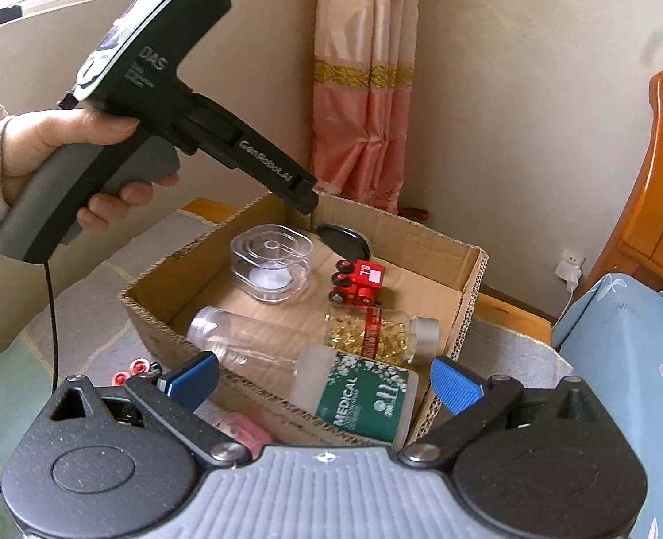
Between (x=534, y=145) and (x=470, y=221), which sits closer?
(x=534, y=145)

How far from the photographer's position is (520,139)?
0.799 m

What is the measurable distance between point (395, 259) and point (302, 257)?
122mm

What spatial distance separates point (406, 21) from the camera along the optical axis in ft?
1.894

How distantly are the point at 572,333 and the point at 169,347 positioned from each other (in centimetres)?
96.5

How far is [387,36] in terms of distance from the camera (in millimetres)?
554

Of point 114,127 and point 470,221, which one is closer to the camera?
point 114,127

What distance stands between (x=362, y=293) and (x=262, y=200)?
15.7cm

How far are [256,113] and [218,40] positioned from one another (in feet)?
0.645

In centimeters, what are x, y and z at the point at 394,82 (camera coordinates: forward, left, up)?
(67.7, -14.9, 44.1)

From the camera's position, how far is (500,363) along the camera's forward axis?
0.974ft

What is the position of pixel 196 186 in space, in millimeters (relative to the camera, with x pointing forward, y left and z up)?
(565, 251, 157)

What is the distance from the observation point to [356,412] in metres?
0.198

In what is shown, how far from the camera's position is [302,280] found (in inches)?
13.66

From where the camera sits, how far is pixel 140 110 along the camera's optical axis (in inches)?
4.79

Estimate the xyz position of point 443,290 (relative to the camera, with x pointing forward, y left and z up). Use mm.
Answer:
(356, -126, -23)

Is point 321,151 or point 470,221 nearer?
point 321,151

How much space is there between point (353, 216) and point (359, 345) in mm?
179

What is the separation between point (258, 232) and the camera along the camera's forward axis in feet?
1.107

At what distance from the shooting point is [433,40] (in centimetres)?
76.0

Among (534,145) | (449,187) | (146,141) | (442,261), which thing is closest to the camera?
(146,141)

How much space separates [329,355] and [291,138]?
0.684 m

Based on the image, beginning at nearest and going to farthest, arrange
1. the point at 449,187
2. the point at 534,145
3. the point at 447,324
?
the point at 447,324, the point at 534,145, the point at 449,187
